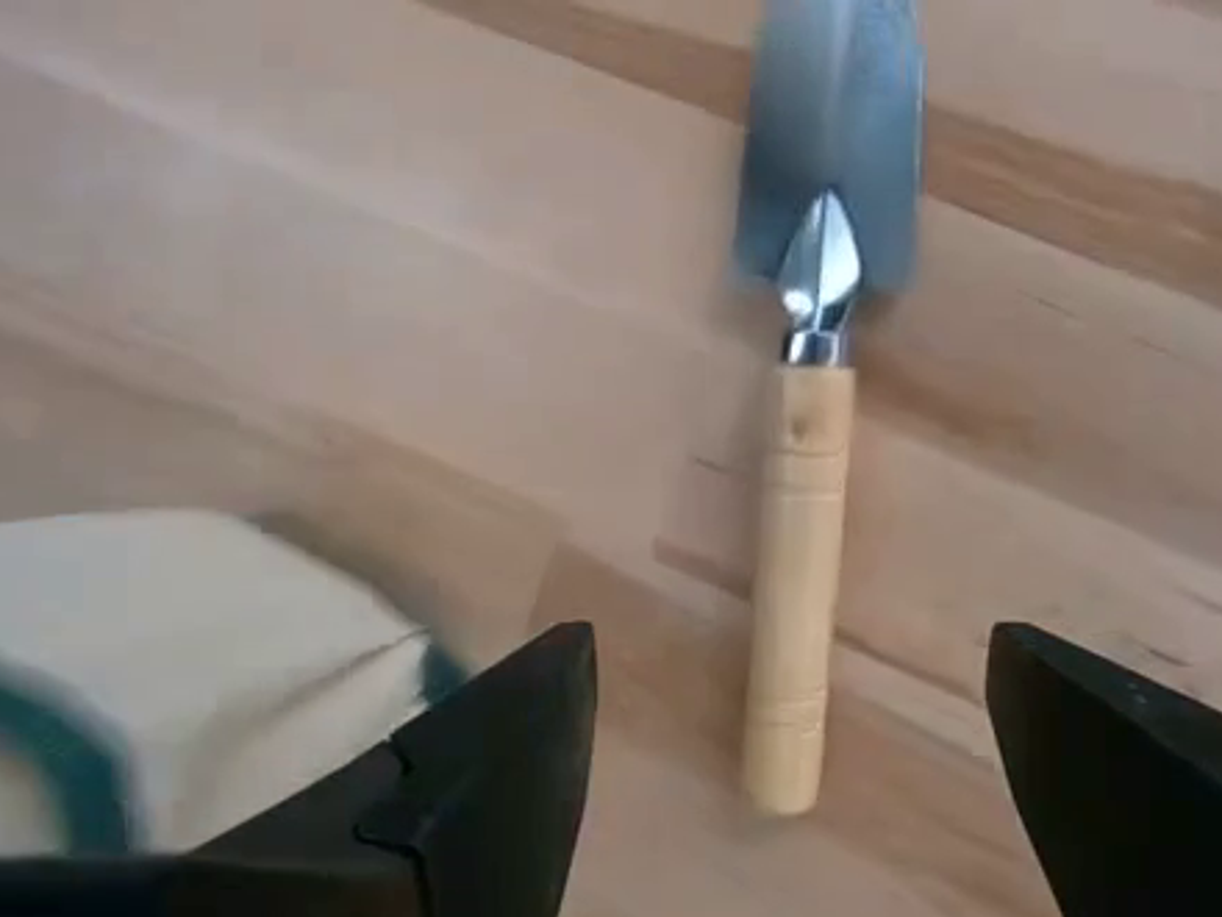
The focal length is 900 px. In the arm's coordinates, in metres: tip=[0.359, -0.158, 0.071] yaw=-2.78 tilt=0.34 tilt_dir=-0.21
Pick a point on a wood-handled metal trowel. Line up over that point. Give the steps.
Wood-handled metal trowel: pixel (795, 529)
Going straight down, the gripper lands at: (885, 523)
Error right in the picture ≈ -0.016 m
Error up in the picture ≈ 0.000 m
Picture right, in the arm's axes = (cos(yaw), sin(yaw)) = (cos(-2.78), sin(-2.78)) = (-0.935, -0.354)
Picture up, in the arm's axes = (-sin(yaw), cos(yaw)) = (0.354, -0.935)
Move = error right · picture right + error up · picture up = -0.016 · (-0.935, -0.354) + 0.000 · (0.354, -0.935) = (0.015, 0.006) m
Goal = tip + move = (0.359, -0.158) + (0.015, 0.006) = (0.374, -0.152) m
Length of the move = √(0.015² + 0.006²) = 0.016 m
Lined up to begin with (within 0.02 m)? 0.016 < 0.02, so yes
